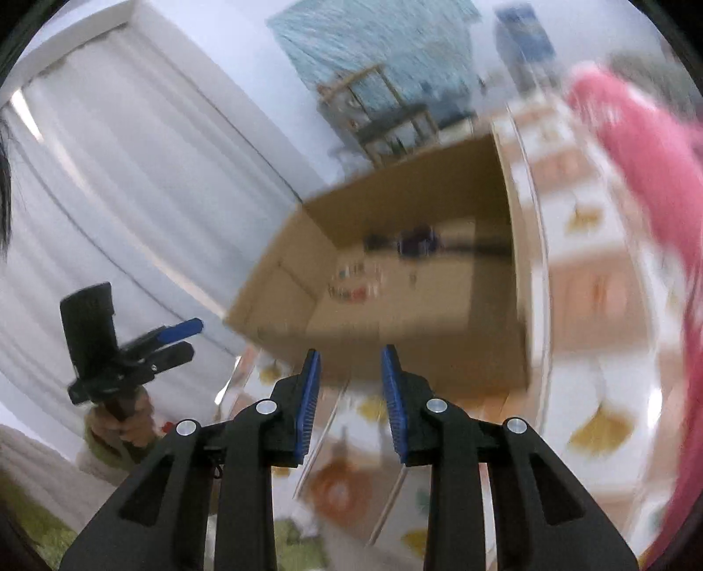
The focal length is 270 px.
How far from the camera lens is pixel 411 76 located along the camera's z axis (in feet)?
4.28

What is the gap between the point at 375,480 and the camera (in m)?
0.19

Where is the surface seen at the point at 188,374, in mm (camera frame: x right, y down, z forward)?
(-841, 441, 1200)

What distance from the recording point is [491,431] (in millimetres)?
68

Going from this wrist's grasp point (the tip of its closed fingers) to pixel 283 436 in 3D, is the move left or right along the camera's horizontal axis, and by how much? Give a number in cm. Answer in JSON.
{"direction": "left", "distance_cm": 1.9}

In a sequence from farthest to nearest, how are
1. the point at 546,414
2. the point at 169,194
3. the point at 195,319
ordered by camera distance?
the point at 169,194, the point at 195,319, the point at 546,414

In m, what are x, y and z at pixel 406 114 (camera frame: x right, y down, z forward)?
(0.277, -0.842, 1.075)

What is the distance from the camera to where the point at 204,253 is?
1256 mm

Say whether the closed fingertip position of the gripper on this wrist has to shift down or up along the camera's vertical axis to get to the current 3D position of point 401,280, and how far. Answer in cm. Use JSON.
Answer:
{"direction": "up", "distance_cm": 4.8}

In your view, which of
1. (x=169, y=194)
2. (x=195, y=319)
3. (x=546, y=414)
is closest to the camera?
(x=546, y=414)

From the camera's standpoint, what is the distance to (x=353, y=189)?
338 millimetres

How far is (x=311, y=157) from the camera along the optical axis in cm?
157.8

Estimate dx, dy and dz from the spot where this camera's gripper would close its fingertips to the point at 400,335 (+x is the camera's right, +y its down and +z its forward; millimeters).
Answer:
(26, -13, 9)

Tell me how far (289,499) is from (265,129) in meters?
1.76

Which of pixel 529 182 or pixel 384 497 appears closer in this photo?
pixel 384 497

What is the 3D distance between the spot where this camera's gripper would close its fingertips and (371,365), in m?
0.08

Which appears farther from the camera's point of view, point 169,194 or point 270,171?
point 270,171

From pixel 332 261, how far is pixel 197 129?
57.24 inches

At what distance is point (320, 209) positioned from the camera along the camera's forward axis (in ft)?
1.27

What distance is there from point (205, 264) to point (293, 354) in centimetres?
123.4

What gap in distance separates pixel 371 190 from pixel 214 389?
141.3 cm

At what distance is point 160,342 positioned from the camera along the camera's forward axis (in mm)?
249

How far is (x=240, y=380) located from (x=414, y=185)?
0.38 metres

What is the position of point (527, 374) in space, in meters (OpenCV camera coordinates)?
(0.108, 0.050, 0.132)

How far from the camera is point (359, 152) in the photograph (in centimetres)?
172.5

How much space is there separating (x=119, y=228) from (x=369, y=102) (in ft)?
5.66
